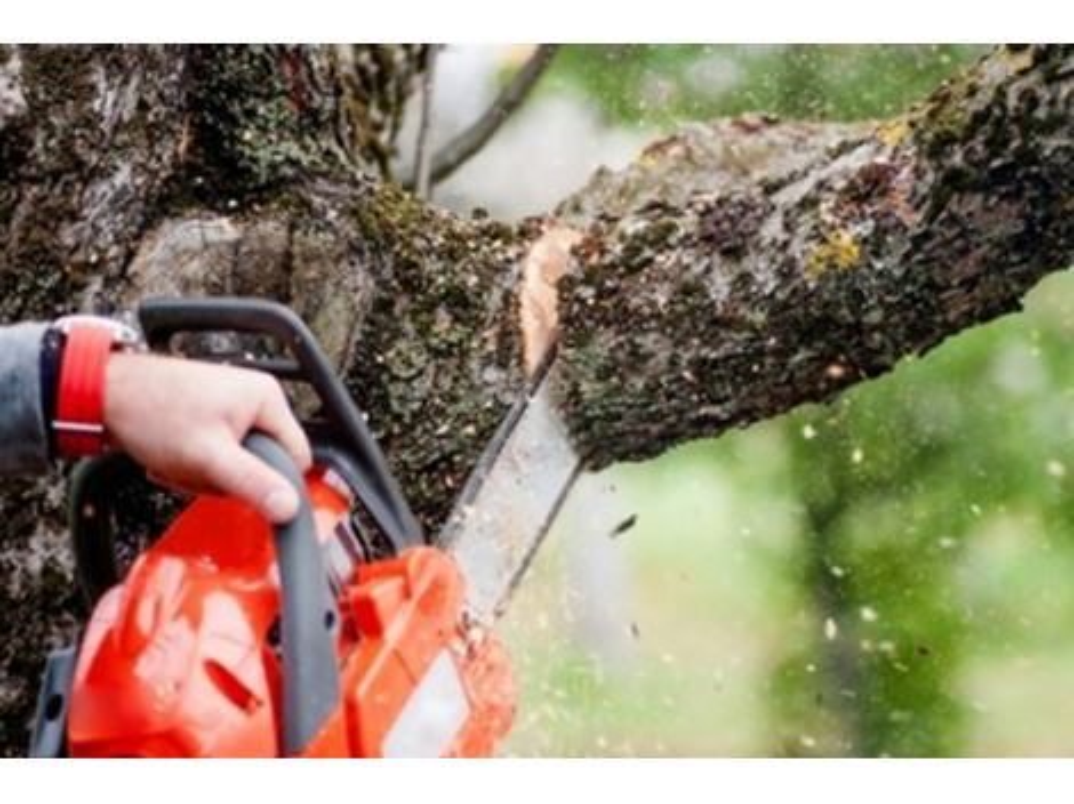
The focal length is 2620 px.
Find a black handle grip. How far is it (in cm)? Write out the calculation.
Pixel: (302, 613)
Opposite edges: (275, 441), (314, 736)
Apparent span = √((314 - 275)² + (736 - 441)²) = 298 px
Real span ≈ 14.4 cm
Distance from the camera = focal length × real span / apparent span = 2620 × 14.4 / 298 = 126.6 cm
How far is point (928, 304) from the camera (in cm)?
165.8
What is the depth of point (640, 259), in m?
1.718
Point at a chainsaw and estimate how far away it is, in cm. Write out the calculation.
Pixel: (300, 588)
Opposite edges: (44, 674), (574, 478)
Apparent span = √((574 - 44)² + (674 - 478)²) = 565 px
Real span ≈ 28.4 cm
Distance from the camera = focal length × real span / apparent span = 2620 × 28.4 / 565 = 131.7 cm
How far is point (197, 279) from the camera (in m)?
1.746
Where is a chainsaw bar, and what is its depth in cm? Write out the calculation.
Pixel: (510, 499)
Opposite edges: (469, 615), (551, 357)
Apparent span = √((551 - 469)² + (615 - 357)²) = 271 px
Real span ≈ 18.5 cm
Distance from the camera = focal length × real span / apparent span = 2620 × 18.5 / 271 = 178.9 cm
